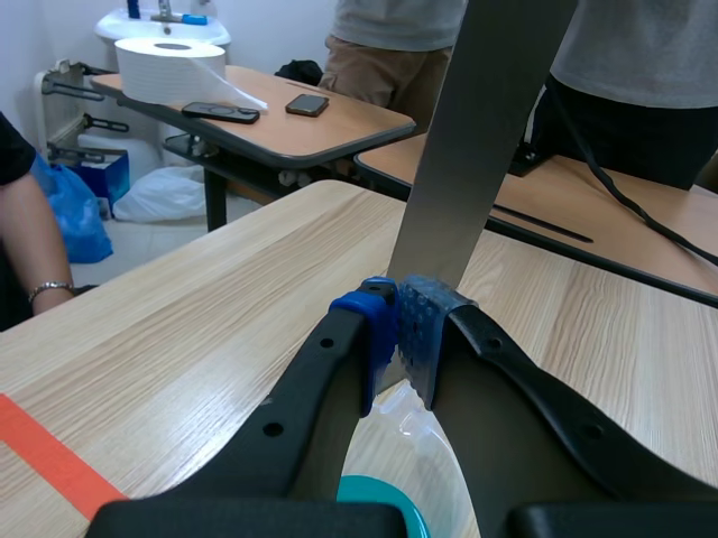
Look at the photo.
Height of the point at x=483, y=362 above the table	8.7 inches
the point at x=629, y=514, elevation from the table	9.3 inches
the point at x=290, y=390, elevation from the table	8.6 inches
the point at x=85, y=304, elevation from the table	0.0 inches
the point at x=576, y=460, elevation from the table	8.9 inches
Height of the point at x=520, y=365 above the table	8.7 inches
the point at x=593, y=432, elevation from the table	8.8 inches
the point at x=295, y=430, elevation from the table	8.6 inches
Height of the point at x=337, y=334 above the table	8.4 inches
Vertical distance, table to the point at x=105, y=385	0.0 inches
